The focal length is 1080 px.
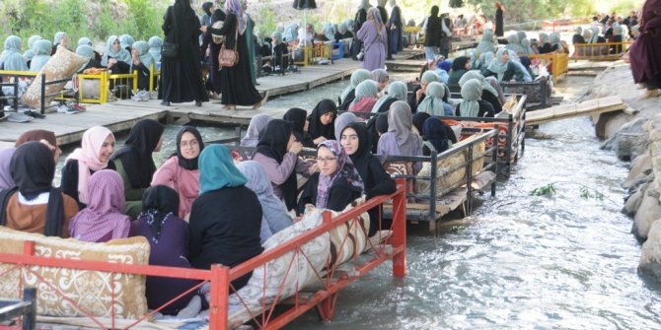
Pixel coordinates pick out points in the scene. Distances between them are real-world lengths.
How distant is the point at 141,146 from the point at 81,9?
57.4 ft

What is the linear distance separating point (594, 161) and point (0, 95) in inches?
268

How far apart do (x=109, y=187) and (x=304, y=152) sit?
2.78 metres

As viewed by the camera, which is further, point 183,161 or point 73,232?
point 183,161

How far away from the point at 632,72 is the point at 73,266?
33.9 ft

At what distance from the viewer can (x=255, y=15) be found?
2967 cm

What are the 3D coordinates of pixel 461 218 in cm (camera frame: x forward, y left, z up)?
(898, -108, -44)

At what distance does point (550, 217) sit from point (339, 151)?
333 cm

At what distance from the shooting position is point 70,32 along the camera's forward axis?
21.8 meters

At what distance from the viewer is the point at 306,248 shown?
17.4 feet

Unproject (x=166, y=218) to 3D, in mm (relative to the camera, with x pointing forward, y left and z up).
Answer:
(5023, 761, -247)

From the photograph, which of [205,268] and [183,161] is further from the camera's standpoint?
[183,161]

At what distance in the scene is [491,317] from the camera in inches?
250

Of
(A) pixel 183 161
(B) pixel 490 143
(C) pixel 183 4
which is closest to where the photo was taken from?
(A) pixel 183 161

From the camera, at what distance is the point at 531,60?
60.0 feet

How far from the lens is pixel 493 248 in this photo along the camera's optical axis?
806 centimetres

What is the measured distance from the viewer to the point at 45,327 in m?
4.61

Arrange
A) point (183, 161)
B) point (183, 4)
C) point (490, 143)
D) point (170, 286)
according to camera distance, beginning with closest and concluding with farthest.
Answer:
1. point (170, 286)
2. point (183, 161)
3. point (490, 143)
4. point (183, 4)

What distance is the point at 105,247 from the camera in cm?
467

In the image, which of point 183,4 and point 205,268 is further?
point 183,4

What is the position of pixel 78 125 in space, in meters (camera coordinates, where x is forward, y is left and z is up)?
(12.16, 2.83, 0.44)

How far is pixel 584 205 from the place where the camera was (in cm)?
980

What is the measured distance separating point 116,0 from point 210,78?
37.9 feet
